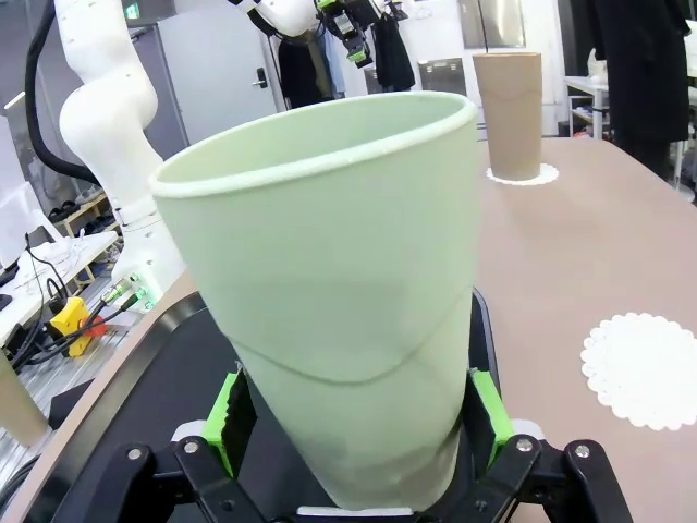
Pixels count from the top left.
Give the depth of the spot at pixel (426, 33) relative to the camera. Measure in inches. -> 122.8
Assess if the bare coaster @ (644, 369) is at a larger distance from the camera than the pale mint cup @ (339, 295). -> yep
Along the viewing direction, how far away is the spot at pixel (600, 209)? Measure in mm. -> 356
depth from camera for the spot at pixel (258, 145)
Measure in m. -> 0.119
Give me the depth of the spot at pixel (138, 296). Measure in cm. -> 58.8
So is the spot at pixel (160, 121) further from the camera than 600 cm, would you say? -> nope
